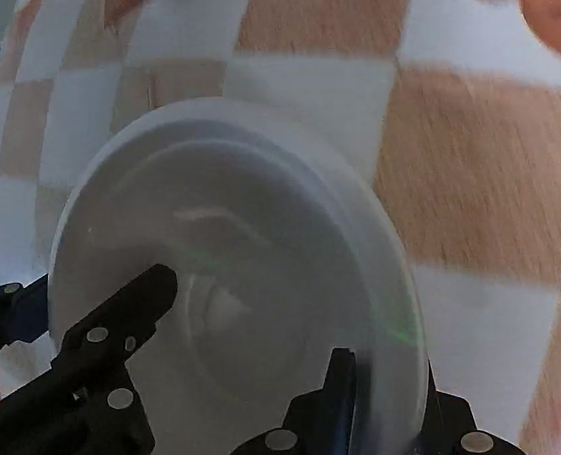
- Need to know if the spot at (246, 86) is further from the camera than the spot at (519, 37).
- Yes
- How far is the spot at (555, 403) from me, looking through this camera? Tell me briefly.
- 10.2 cm.
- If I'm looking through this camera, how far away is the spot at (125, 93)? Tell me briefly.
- Roughly 18.2 cm from the viewpoint.
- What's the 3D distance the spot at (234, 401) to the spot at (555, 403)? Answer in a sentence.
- The distance is about 11.9 cm.
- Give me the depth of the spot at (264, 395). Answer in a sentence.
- That's 14.7 cm.
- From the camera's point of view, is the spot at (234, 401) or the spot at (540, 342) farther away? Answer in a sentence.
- It would be the spot at (234, 401).
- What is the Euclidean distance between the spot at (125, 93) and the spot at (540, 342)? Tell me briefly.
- ~20.3 cm
